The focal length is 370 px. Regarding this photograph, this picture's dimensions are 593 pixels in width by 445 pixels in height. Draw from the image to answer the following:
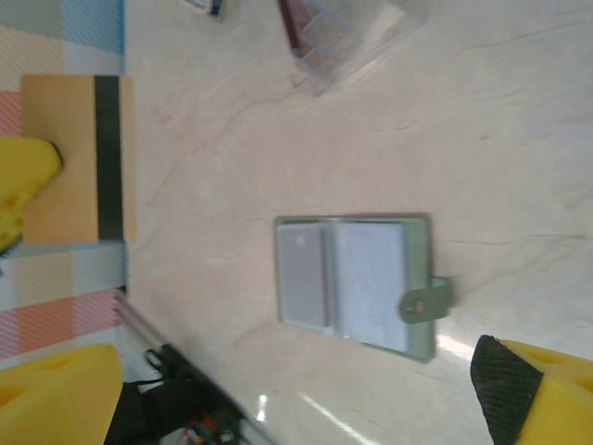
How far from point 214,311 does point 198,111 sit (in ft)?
0.817

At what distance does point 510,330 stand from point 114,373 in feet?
0.734

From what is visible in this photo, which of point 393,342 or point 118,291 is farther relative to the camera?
point 118,291

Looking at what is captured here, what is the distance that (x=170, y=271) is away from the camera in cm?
53.8

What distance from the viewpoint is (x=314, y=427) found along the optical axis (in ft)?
1.157

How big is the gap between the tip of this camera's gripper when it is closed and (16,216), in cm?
16.3

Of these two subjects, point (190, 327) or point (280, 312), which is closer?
point (280, 312)

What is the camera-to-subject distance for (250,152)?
0.382 m

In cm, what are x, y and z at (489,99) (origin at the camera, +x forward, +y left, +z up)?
(21.8, -11.9, 7.5)

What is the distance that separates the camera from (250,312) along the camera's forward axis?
0.409 metres

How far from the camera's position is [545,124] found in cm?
19.9

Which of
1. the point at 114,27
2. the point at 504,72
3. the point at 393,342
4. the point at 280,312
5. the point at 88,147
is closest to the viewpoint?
the point at 88,147

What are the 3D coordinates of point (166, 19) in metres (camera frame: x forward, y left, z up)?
(0.481, 0.168, 0.272)

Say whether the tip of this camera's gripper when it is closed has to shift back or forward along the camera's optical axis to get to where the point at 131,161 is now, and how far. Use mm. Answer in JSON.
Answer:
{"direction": "forward", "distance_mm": 93}

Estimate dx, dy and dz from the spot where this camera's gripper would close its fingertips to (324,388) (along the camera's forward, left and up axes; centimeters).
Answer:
(24.5, -2.9, -11.9)

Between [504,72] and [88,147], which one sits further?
[504,72]

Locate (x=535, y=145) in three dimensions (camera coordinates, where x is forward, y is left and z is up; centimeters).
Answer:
(20.3, -13.7, 4.4)

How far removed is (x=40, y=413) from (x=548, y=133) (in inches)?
9.62

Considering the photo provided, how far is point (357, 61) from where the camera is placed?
28.0 cm

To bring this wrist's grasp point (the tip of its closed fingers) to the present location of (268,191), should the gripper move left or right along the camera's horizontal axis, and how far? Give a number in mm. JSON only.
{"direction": "left", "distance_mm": 26}

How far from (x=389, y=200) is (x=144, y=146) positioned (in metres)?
0.434

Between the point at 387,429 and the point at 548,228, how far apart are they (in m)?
0.199

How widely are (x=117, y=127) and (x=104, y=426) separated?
0.146 metres

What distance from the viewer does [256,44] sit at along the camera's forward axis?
1.182 feet

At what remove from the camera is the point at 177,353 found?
1.793ft

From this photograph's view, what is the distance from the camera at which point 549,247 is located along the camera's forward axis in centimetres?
20.3

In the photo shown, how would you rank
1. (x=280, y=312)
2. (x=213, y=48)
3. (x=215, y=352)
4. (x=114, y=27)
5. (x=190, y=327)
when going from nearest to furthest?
(x=280, y=312)
(x=213, y=48)
(x=215, y=352)
(x=190, y=327)
(x=114, y=27)
